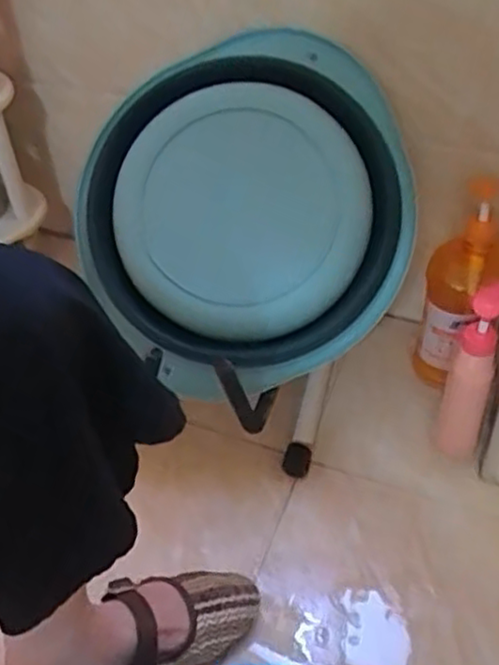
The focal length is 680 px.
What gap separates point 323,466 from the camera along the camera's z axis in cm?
82.8

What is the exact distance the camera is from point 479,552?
74.2cm

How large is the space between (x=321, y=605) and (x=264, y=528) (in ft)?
0.321

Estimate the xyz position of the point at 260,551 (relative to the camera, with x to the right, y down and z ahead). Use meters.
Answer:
(0.012, 0.238, 0.757)

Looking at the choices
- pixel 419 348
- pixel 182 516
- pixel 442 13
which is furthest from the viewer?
pixel 419 348

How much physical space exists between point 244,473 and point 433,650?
267 millimetres

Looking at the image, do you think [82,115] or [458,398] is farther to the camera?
[82,115]

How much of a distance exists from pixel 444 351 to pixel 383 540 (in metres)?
0.242

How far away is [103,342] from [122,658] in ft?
1.212

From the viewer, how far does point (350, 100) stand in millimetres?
726

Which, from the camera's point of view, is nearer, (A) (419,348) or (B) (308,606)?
(B) (308,606)

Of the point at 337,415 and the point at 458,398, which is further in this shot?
the point at 337,415

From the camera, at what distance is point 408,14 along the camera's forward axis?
72.5cm

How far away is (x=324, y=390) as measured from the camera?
95.2 centimetres

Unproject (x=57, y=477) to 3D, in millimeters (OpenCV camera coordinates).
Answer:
(-116, 87, 415)

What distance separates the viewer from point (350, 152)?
74.0 cm

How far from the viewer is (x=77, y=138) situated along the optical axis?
994 mm

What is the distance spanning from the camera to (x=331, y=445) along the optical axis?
85.6 cm

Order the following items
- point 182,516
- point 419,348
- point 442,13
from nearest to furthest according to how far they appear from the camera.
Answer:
1. point 442,13
2. point 182,516
3. point 419,348

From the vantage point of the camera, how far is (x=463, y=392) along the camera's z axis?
76.2 cm

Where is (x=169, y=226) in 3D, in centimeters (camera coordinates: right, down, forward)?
(-8.7, -11.5, 73.6)

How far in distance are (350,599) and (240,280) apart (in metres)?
0.349

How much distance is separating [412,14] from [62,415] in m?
0.581
